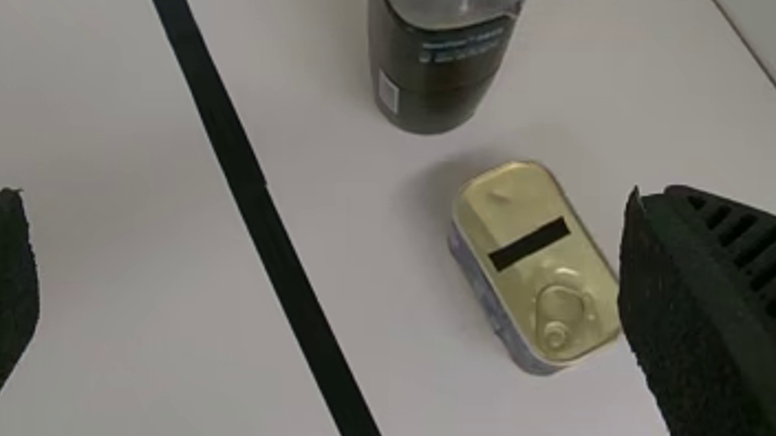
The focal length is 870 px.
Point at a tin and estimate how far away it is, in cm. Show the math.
Pixel: (503, 210)
Endpoints: (481, 175), (587, 356)
Size in the image = sqrt((587 - 481)**2 + (356 - 175)**2) = 210 px
Actual size ~ 10.0 cm
Distance from the camera = focal length * actual size / size in the image = 870 * 10.0 / 210 = 41.4 cm
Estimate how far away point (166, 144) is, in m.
0.48
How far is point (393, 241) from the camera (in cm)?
46.9
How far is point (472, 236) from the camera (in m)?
0.42
